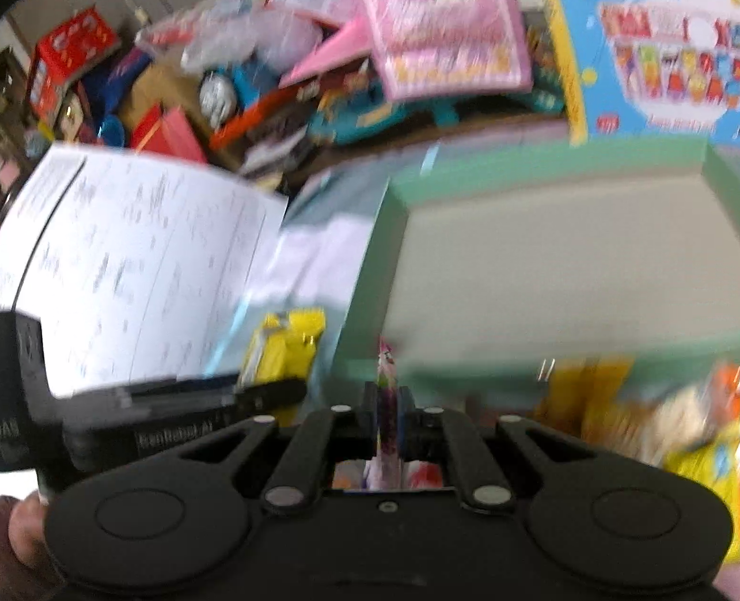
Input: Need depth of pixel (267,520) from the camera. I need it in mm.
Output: That's 49 mm.
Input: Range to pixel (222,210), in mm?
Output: 537 mm, roughly.
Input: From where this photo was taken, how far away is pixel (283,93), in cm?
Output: Pixel (283,93) sits about 60.7 cm away.
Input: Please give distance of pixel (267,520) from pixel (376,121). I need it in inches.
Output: Approximately 21.9 in.
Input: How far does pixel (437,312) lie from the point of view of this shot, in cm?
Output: Pixel (437,312) sits about 31.3 cm away.
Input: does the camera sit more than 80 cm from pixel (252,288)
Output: No
